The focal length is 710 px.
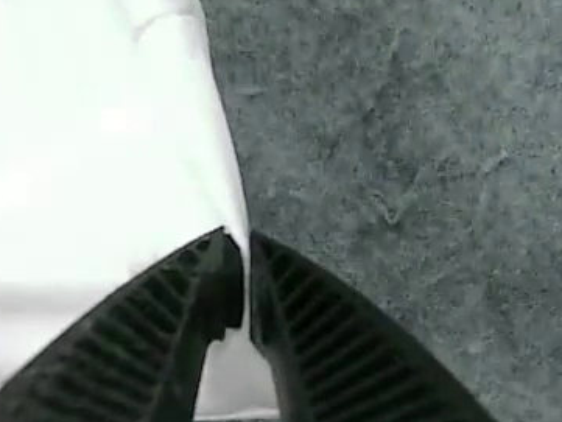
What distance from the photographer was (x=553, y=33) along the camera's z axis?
209 millimetres

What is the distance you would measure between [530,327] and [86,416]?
15.9 centimetres

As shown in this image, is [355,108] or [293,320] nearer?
[293,320]

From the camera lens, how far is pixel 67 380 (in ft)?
0.312

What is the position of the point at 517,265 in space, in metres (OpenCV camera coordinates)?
(0.071, 0.016, 0.214)

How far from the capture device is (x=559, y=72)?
21.0 cm

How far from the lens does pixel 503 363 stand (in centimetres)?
21.6

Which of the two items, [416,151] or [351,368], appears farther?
[416,151]

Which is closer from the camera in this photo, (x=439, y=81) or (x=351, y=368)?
(x=351, y=368)

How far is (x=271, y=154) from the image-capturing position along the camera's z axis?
0.715ft

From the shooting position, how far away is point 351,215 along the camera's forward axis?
0.711 feet

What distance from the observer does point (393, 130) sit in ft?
0.704

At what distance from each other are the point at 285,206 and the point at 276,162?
1.4 centimetres

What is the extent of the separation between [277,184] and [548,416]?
10.6 cm

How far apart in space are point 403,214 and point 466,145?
0.092 feet

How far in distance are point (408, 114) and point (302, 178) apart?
3.8cm

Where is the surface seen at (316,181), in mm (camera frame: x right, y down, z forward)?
(11, -9, 217)

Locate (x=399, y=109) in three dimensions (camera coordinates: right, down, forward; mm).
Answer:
(36, -31, 214)

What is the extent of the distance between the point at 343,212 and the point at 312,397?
0.125m

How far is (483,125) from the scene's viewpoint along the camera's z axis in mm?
212

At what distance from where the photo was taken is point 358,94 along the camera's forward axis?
21.5cm
